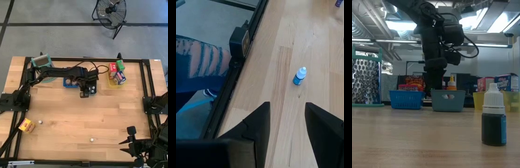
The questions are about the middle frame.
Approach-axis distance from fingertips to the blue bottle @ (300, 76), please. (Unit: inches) Close to 7.3 in.
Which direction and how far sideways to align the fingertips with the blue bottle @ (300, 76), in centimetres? Just about 3.8 cm to the right.
